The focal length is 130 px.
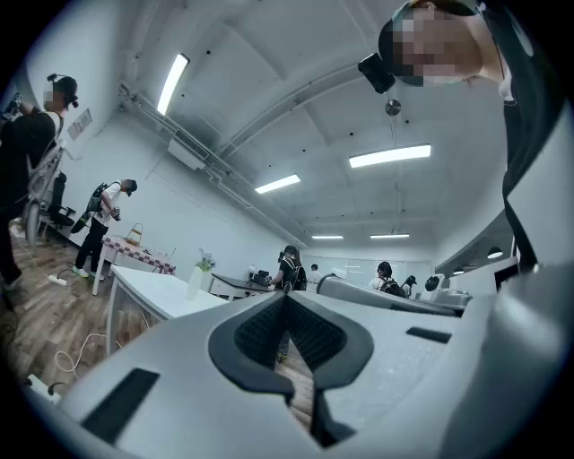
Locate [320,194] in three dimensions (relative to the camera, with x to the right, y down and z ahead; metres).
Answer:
(1.064, -0.992, 4.105)

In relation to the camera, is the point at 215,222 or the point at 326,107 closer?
the point at 326,107

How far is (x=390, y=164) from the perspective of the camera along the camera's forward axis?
94.87 inches

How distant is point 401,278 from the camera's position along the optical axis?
12.103 ft

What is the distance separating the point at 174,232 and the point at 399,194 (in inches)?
231.31

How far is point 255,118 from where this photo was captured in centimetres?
196.7

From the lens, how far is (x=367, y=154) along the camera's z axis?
5.248ft

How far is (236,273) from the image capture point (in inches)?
155.41

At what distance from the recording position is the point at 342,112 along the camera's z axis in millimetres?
1788

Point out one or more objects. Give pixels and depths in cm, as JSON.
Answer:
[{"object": "vase", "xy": [195, 281], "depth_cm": 68.4}]

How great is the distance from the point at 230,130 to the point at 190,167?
4.619 feet

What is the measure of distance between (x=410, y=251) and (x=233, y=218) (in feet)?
20.406

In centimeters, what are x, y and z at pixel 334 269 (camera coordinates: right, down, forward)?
(197.5, 176.5, 521.1)

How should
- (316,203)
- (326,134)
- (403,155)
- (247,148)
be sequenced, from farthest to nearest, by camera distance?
1. (316,203)
2. (247,148)
3. (326,134)
4. (403,155)

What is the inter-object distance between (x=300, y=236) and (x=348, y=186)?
349.5cm

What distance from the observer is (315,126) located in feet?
6.763

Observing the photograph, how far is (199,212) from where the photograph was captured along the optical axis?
316.3 cm

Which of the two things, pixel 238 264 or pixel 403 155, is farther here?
pixel 238 264
